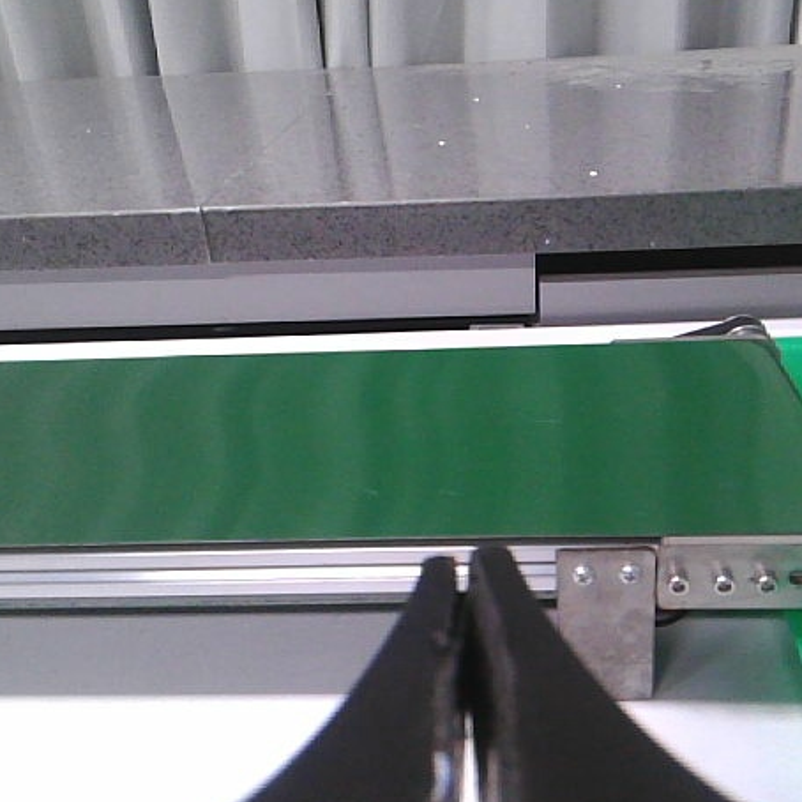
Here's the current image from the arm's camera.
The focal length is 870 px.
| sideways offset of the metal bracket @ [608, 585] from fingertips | 2 in to the right |
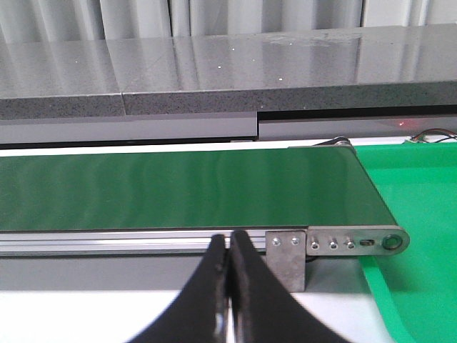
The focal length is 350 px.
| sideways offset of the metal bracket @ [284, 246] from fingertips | 2 in to the right |
